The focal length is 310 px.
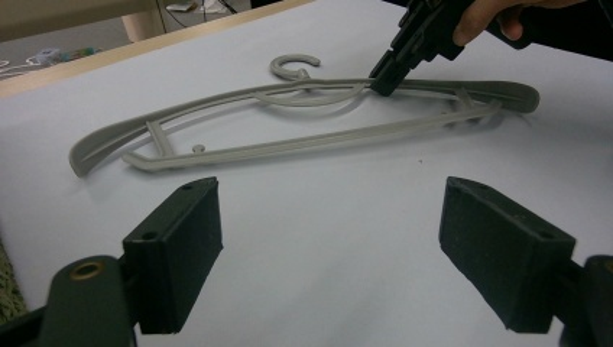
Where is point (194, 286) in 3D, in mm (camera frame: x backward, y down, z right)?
(-79, 29, -28)

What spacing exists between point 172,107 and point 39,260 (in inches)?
6.37

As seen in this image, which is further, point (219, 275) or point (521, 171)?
point (521, 171)

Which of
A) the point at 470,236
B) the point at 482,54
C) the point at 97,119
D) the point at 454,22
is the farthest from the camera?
the point at 482,54

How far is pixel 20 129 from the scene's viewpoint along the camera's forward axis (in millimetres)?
283

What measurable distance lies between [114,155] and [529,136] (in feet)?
1.256

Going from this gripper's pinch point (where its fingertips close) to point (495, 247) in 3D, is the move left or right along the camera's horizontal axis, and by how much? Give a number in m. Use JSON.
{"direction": "right", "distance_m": 0.037}

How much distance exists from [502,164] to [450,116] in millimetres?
65

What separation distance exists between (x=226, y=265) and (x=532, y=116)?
0.340 meters

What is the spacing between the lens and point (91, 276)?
0.061 meters

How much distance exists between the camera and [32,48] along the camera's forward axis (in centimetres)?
173.1

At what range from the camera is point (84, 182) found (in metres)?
0.239

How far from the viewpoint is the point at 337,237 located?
0.213 meters

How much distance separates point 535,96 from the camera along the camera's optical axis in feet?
1.042

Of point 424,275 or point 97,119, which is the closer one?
point 424,275

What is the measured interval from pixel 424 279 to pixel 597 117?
30.1 cm

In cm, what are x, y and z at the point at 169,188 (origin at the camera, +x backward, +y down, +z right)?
(-23.8, 1.2, -10.3)

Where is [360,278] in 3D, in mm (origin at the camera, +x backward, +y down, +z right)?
(-192, 65, 34)

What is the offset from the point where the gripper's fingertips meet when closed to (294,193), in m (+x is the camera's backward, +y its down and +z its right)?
(-0.127, 0.009, -0.019)

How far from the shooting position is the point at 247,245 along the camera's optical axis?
0.206 meters

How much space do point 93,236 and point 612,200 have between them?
387 millimetres

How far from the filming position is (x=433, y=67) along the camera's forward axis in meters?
0.393

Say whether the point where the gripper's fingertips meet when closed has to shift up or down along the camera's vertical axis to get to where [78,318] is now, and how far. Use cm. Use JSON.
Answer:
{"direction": "down", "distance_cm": 1.7}

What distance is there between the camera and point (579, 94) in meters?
0.364

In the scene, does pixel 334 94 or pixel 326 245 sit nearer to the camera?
pixel 326 245

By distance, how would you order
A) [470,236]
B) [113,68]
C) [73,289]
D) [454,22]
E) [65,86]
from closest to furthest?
1. [73,289]
2. [470,236]
3. [454,22]
4. [65,86]
5. [113,68]

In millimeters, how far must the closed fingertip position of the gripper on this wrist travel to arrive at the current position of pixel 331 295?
97
